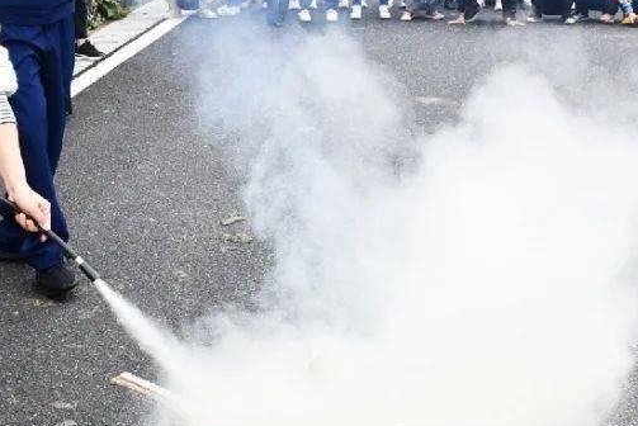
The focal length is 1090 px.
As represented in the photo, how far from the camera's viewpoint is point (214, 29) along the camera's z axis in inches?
413

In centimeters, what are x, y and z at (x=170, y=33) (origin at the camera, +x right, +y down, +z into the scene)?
(-141, -171, 1025)

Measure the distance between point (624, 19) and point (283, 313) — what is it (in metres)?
7.67

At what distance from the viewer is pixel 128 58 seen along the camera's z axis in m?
8.98

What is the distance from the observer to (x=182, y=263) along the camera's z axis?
466cm

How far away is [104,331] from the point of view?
3.98 m

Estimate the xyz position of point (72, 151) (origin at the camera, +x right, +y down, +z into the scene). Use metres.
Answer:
(-1.45, -0.36, 6.32)

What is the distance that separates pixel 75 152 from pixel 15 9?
87.9 inches

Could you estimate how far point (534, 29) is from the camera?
10484 mm

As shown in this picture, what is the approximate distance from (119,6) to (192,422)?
8.84m

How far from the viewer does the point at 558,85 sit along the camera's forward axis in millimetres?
8039

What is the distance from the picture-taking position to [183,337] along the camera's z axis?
3933mm

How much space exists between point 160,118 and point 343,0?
17.5ft

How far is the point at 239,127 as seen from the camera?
6.88m

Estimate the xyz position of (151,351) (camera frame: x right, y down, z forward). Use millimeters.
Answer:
(-573, 474, 3713)

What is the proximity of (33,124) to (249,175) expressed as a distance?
75.8 inches

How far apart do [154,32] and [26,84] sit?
633cm

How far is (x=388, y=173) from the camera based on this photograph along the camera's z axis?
5841 millimetres
